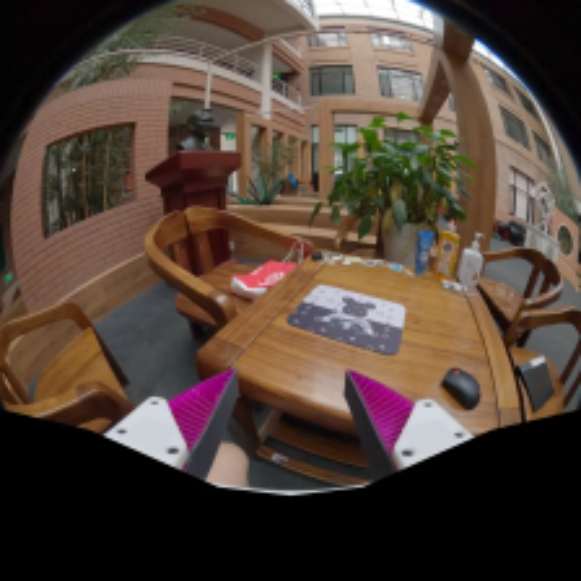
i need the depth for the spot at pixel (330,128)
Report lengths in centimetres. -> roughly 388.3 cm
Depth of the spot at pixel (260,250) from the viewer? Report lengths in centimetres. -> roughly 249.6 cm
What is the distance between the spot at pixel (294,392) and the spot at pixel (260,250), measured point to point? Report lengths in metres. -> roughly 2.269 m
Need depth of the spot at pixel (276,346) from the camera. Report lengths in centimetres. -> roughly 43.3 cm
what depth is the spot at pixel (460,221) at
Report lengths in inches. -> roughly 55.6 in
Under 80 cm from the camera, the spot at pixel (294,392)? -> yes
